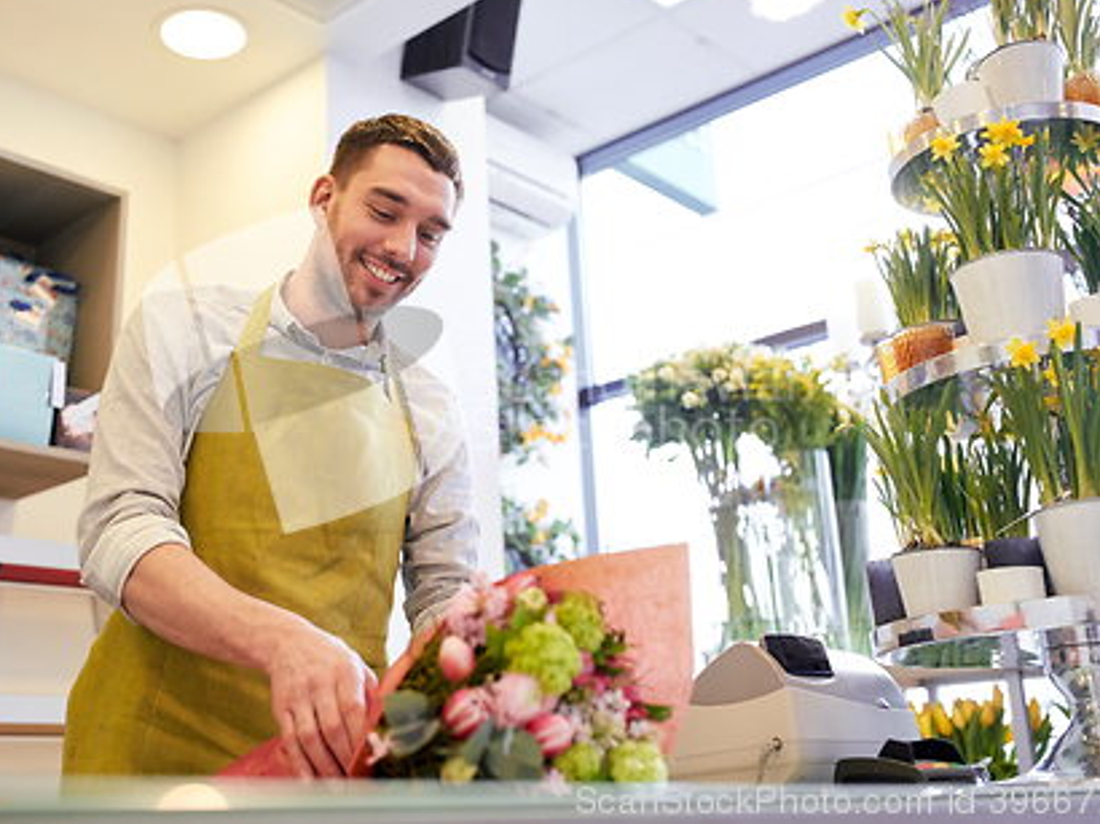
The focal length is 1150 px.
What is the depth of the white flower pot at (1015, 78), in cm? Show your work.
Opposite edges: (978, 74), (1063, 74)
True span ~ 11.1 cm
Apparent span = 1063 - 978 = 85 px
Distance from the camera = focal length * true span / apparent span = 1150 * 11.1 / 85 = 150.2 cm
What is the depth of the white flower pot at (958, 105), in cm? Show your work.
Opposite edges: (933, 110), (987, 92)
True span ~ 7.6 cm
Apparent span = sqrt((987 - 933)**2 + (110 - 92)**2) = 57 px
Distance from the camera = focal length * true span / apparent span = 1150 * 7.6 / 57 = 153.3 cm
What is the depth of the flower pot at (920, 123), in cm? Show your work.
Opposite edges: (902, 137), (936, 117)
True span ~ 5.6 cm
Apparent span = sqrt((936 - 902)**2 + (137 - 117)**2) = 39 px
Distance from the camera = focal length * true span / apparent span = 1150 * 5.6 / 39 = 165.1 cm
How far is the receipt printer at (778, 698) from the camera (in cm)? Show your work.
Opposite edges: (678, 731), (919, 731)
True span ~ 23.1 cm
Apparent span = 919 - 678 = 241 px
Distance from the camera = focal length * true span / apparent span = 1150 * 23.1 / 241 = 110.2 cm
